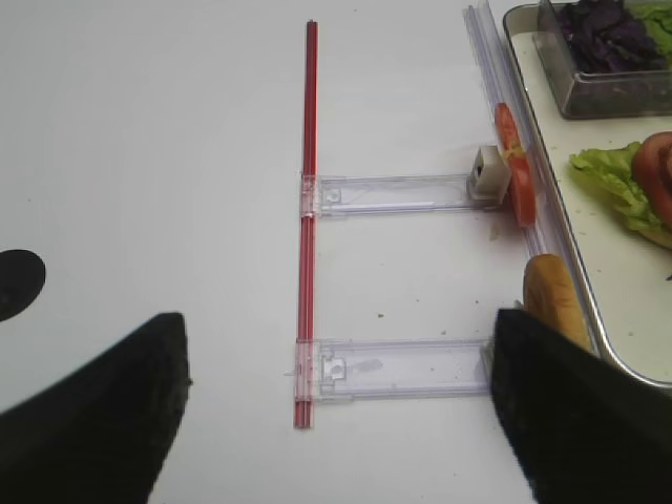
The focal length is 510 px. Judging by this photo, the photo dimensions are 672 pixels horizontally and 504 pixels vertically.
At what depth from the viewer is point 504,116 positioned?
0.37 m

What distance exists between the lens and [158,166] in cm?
43.3

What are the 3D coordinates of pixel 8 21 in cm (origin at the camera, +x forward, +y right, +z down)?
(55.6, -35.3, -22.2)

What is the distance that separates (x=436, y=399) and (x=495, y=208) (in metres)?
0.15

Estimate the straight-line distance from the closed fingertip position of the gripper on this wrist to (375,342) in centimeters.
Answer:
22.6

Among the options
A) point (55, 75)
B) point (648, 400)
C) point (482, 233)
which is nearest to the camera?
point (648, 400)

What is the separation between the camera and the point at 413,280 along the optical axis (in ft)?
1.20

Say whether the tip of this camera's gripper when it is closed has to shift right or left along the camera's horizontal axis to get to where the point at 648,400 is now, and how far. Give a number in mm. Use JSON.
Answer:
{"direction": "right", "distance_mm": 46}

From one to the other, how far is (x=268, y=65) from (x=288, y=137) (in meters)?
0.10

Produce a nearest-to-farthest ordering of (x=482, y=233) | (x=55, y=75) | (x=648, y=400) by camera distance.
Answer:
(x=648, y=400)
(x=482, y=233)
(x=55, y=75)

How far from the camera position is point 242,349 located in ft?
1.12

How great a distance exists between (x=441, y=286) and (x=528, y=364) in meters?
0.26

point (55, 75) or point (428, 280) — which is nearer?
point (428, 280)

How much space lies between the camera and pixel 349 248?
0.38m

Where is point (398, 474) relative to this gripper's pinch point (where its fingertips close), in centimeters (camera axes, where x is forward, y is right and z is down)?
(17.7, 3.4, 11.3)

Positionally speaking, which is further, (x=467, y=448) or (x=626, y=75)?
(x=626, y=75)

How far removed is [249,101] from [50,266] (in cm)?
21.4

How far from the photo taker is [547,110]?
0.45 m

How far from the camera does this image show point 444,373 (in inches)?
12.90

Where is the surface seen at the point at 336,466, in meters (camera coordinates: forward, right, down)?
(0.301, -0.001, 0.139)

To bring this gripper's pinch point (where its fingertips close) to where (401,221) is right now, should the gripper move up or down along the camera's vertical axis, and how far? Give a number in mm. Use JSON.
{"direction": "up", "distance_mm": 33}

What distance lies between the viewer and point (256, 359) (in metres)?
0.34

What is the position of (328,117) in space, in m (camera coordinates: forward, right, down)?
(0.457, -0.008, -0.099)

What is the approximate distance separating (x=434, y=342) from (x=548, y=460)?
0.24m

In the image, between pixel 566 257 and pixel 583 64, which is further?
pixel 583 64

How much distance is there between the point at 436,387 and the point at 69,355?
0.24 metres

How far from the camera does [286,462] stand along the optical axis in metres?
0.30
